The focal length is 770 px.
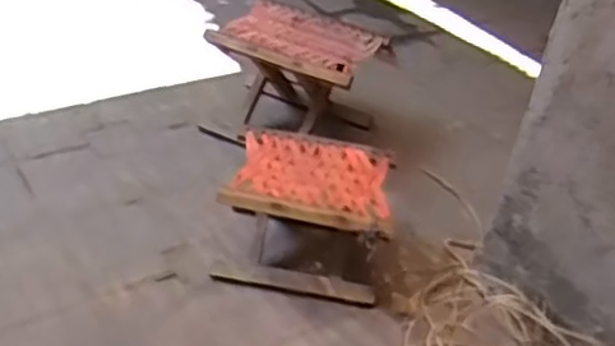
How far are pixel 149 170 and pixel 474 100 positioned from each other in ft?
3.357

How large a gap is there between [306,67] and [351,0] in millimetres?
1140

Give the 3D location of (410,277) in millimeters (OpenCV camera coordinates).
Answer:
(187, 191, 1415)

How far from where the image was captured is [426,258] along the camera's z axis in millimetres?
1472

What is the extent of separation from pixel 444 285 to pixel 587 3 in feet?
1.789

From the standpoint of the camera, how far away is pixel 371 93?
2.167m

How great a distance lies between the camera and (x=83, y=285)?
127.5cm

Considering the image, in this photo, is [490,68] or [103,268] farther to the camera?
[490,68]

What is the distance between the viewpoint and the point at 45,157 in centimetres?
152.4

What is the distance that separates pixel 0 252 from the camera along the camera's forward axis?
1.321 metres

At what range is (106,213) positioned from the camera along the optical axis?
1425 millimetres

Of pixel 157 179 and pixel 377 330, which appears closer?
pixel 377 330

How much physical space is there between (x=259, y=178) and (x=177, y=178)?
32.7 cm

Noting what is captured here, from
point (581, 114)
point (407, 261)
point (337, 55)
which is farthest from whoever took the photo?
point (337, 55)

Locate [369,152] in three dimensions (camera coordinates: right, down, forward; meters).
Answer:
(0.109, -0.036, 1.367)

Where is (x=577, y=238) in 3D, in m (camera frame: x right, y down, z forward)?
(0.424, 0.102, 1.226)

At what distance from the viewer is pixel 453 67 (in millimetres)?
2241

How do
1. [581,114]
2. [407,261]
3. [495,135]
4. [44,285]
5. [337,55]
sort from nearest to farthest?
[581,114], [44,285], [407,261], [337,55], [495,135]

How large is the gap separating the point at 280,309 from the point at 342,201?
8.40 inches

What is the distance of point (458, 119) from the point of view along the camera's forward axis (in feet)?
6.987

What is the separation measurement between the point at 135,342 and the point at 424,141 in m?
1.110

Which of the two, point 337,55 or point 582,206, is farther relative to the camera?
point 337,55

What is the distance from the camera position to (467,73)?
87.97 inches
